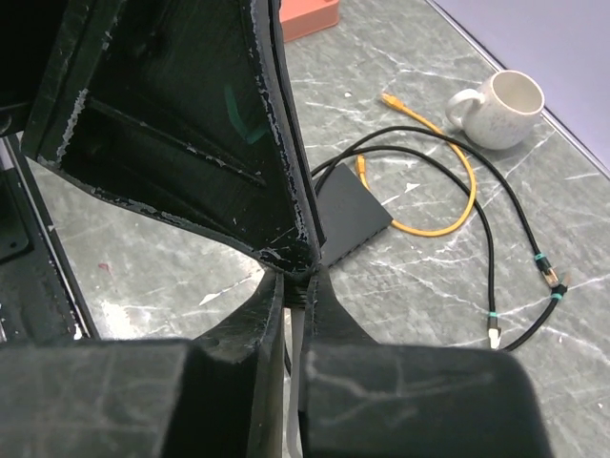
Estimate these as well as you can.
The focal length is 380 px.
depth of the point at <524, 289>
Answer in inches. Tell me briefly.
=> 19 inches, roughly.
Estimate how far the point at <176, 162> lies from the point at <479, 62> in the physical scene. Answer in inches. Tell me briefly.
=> About 27 inches apart.
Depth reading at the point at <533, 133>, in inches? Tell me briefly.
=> Maybe 23 inches.
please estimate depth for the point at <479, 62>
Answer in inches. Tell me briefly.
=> Estimated at 25 inches.
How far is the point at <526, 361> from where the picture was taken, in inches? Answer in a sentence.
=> That's 17 inches.
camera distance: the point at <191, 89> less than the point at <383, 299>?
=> Yep
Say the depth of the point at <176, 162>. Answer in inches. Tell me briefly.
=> Somewhere near 4 inches.
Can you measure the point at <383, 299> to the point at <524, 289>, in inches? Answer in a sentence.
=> It comes to 7 inches.
